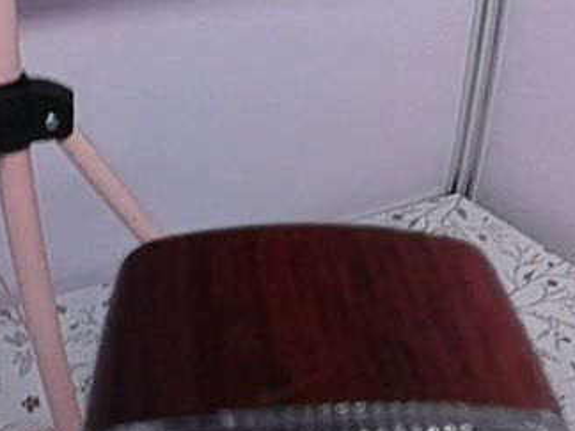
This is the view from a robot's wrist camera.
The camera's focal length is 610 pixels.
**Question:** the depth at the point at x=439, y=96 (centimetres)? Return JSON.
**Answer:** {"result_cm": 76.6}

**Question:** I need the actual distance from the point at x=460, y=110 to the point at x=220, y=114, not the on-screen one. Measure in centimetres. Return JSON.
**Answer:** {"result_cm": 36.5}

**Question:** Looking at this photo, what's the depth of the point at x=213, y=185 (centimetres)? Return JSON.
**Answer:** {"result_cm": 63.9}

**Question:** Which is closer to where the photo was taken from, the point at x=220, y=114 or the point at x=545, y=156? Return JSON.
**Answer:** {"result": "point at x=220, y=114"}

